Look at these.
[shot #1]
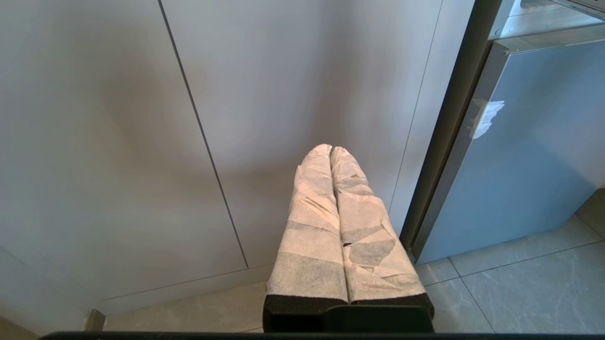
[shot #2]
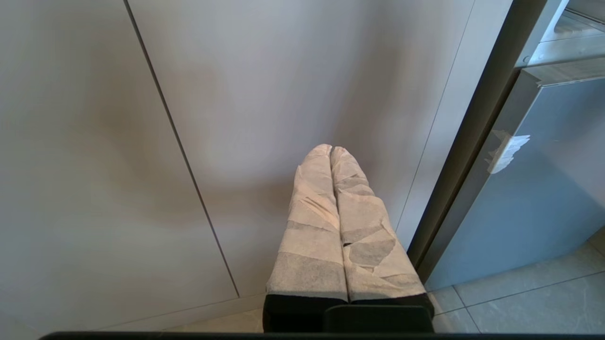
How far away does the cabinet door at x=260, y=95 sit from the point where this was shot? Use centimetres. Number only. 43.9
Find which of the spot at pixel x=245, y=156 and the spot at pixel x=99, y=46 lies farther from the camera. spot at pixel x=245, y=156
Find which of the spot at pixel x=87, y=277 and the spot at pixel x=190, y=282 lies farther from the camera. spot at pixel x=190, y=282
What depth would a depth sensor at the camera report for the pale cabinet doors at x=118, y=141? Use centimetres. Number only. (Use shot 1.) 53.3
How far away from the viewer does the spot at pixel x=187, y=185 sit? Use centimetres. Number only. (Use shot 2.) 52.3
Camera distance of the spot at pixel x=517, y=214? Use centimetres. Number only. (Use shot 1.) 98.5
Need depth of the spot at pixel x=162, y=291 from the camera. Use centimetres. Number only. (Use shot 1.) 93.6
